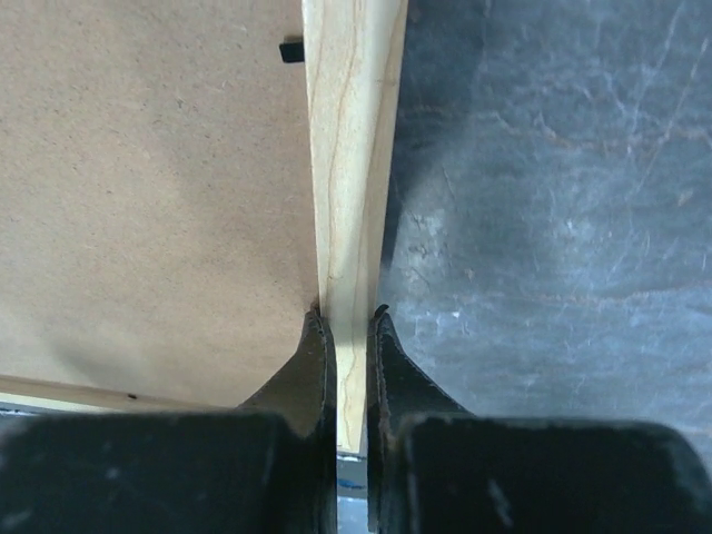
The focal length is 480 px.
Estimate how far from the lens the surface at x=99, y=179 is. Answer in centimeters. No need to be exact. Answer: 12
how far away is the surface at x=429, y=229 from the camera in this shot
Answer in centimeters. No need to be exact. Answer: 13
How far would I have to move to get from the surface at x=251, y=230 to the surface at x=286, y=325 in a straight line? Answer in centimeters. No need to be exact. Answer: 5
From the camera's point of view, is the surface at x=180, y=35 more than 16 cm away? Write 1 for yes and 0 for no. Answer: 0
